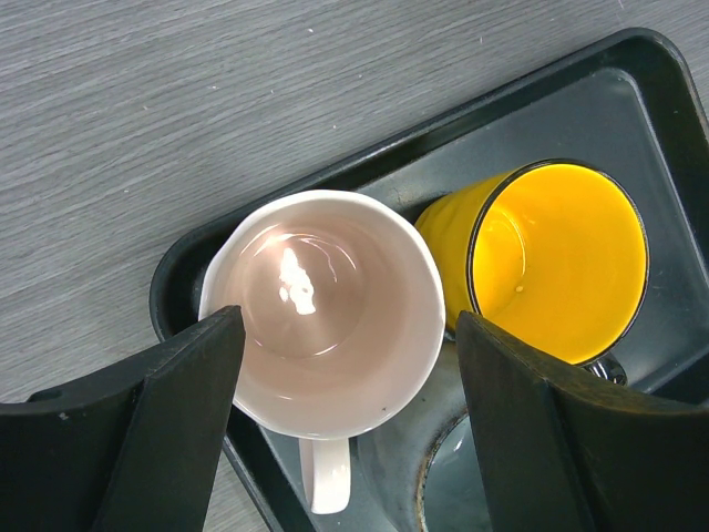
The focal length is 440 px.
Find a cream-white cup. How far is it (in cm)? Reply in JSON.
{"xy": [330, 276], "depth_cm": 23.4}
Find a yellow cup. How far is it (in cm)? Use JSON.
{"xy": [537, 246], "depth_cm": 24.8}
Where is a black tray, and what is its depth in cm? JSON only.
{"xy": [616, 108], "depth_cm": 28.1}
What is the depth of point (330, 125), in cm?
23.8
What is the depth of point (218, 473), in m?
0.23
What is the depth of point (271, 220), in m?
0.15
